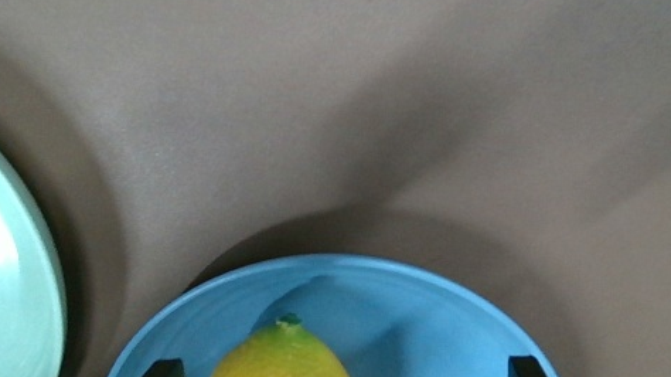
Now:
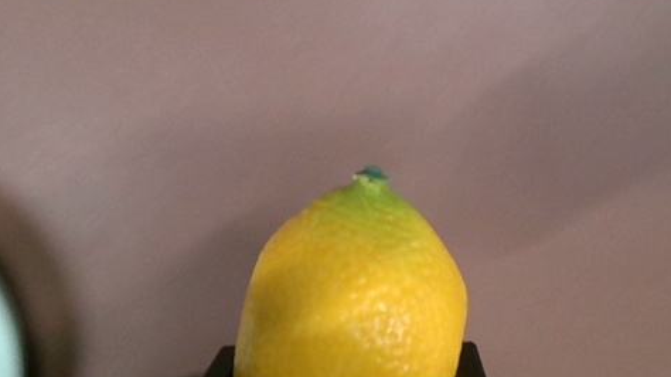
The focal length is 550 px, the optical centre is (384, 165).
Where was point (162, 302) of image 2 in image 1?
[208, 138]
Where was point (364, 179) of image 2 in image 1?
moved
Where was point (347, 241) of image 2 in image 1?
moved
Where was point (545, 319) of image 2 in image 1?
out of view
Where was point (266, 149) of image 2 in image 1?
out of view
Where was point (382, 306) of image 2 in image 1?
moved
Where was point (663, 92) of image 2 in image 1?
out of view
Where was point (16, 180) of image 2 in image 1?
out of view
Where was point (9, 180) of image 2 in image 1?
out of view
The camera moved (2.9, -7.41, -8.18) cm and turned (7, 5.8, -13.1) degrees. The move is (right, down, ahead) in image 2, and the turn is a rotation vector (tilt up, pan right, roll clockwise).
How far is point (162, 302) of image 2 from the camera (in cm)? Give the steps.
In image 1: (208, 138)
Lens distortion: small
Without the rotation = (208, 138) rotated by (-7, -5.8, 13.1) degrees = (149, 158)
Shift in y = 158 - 302 = -144 px
Pixels from centre = 158 - 165 = -7 px
Depth = (focal length × move down - pixels from centre × move ahead) / shift = (550 × (-7.41) - (-7) × (-8.18)) / (-144) = (-4075.5 - 57.26) / (-144) = -4132.76 / (-144) = 28.7 cm
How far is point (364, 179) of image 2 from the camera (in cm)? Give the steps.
In image 1: it moved, so can't triangulate
Depth ≈ 14.8 cm
